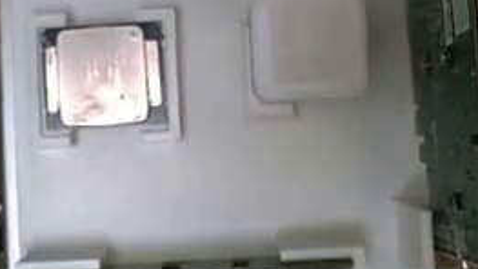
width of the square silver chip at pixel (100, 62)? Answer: Approx. 1.5 in
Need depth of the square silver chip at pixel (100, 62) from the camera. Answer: Approx. 12.1 in
